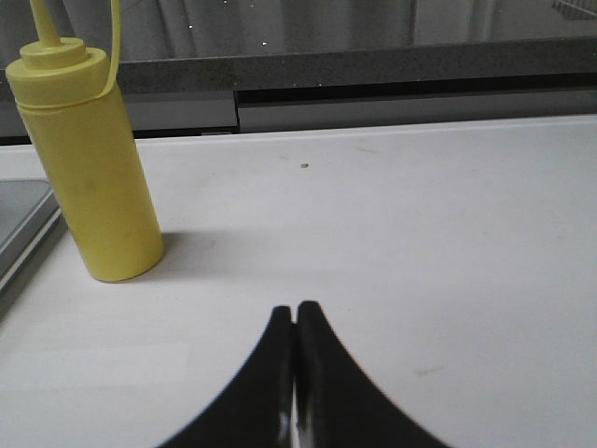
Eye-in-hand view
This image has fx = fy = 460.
How much more must the gripper move forward for its fingers to be level with the bottle?
(a) 88.6 cm (b) 41.0 cm (c) 191.6 cm (d) 18.9 cm
d
Would you need to slide right to line up with the bottle?
(a) No (b) Yes
a
